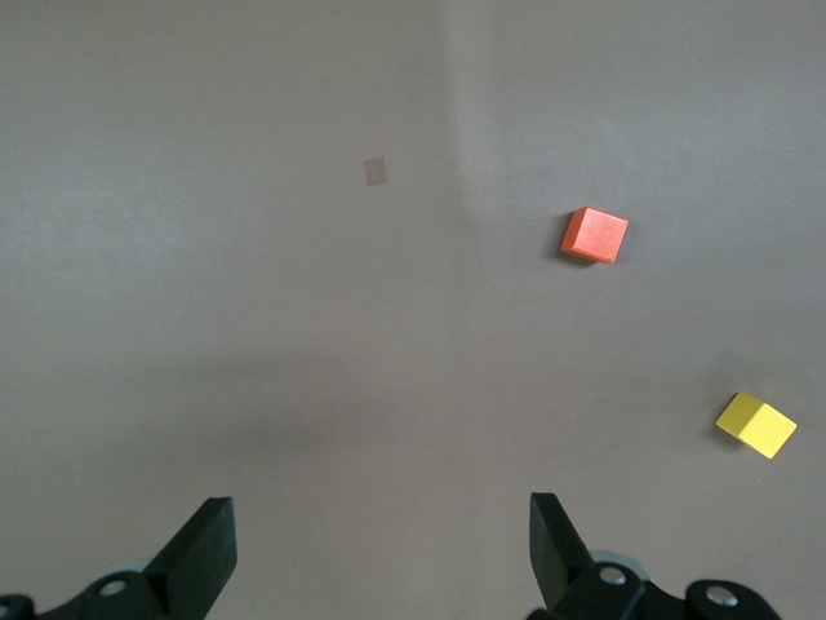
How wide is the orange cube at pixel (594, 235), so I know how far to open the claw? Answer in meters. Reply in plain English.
Width-wise, the orange cube at pixel (594, 235) comes in at 0.062 meters.

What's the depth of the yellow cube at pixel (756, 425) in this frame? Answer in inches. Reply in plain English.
The range from the camera to the yellow cube at pixel (756, 425) is 22.1 inches.

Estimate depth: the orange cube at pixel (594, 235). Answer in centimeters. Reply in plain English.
Looking through the camera, the orange cube at pixel (594, 235) is about 53.9 centimeters away.

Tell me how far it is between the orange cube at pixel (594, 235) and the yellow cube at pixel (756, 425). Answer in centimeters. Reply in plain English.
The real-world distance between the orange cube at pixel (594, 235) and the yellow cube at pixel (756, 425) is approximately 28.7 centimeters.

